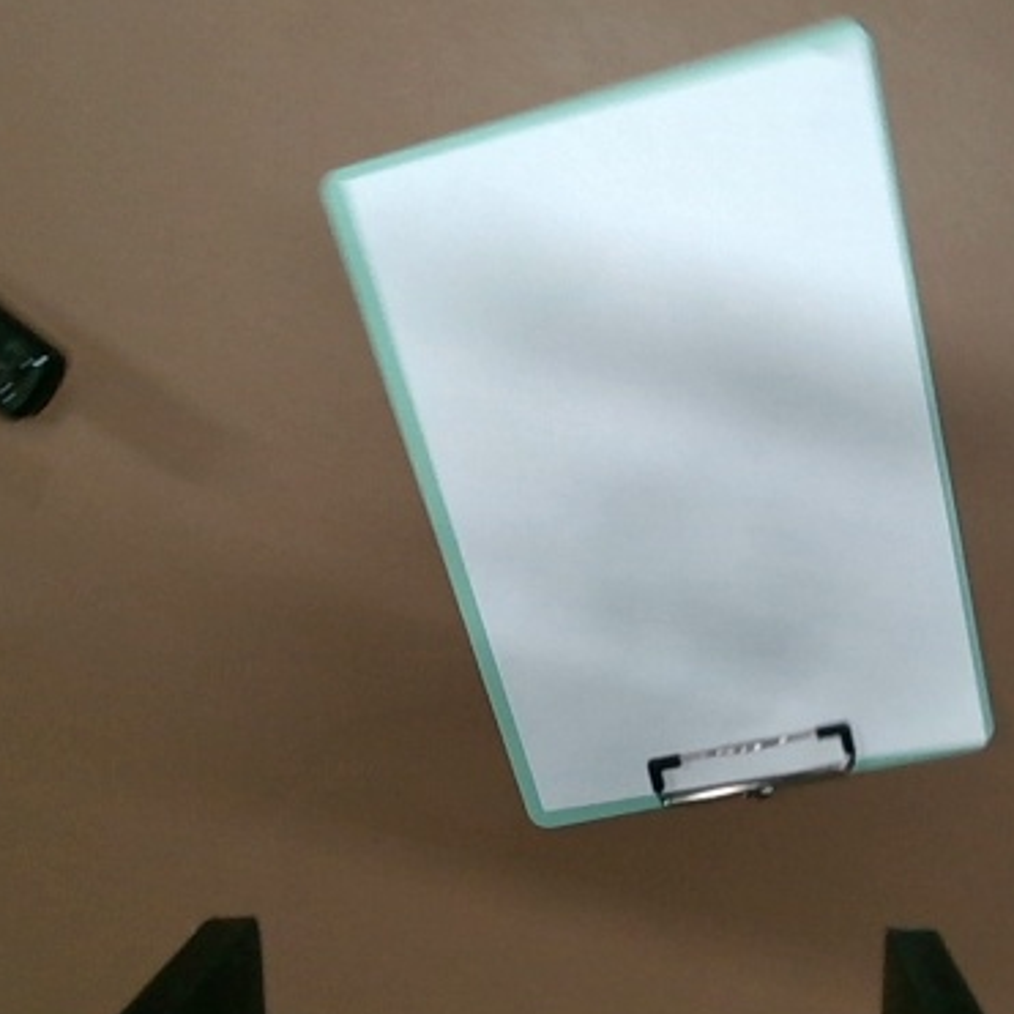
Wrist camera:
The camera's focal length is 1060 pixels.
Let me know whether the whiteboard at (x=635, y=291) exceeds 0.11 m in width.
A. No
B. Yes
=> B.
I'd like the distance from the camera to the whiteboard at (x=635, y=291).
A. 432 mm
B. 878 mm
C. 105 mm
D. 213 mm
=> A.
